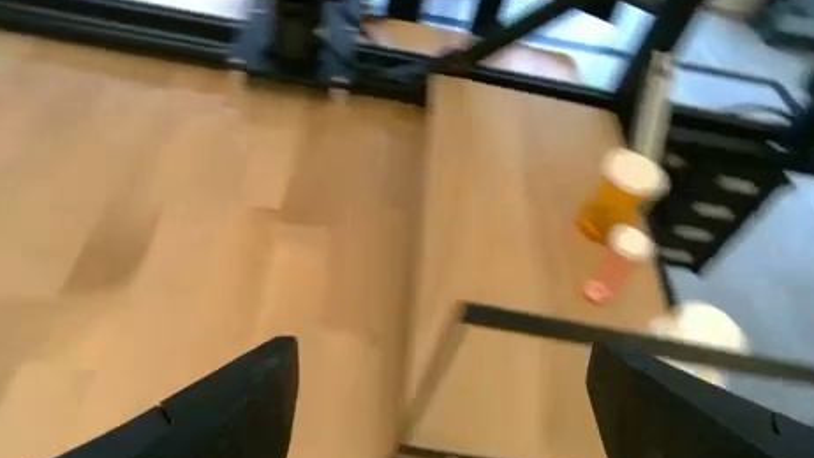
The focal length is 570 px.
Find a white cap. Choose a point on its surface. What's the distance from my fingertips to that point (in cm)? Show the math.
Where the fingertips would meet: pixel (445, 369), depth ≈ 11.0 cm
White cap: pixel (640, 177), depth ≈ 43.5 cm
Ahead = object depth − fingertip depth = 43.5 − 11.0 = 32.5 cm
Right of the fingertips ≈ 18.0 cm
Down from the fingertips ≈ -9.0 cm
Distance = √(ahead² + right² + down²) = √(32.5² + 18.0² + (-9.0)²) = 38.2 cm
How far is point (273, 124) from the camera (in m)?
0.567
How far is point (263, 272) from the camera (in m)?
0.451
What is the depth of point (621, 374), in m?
0.092
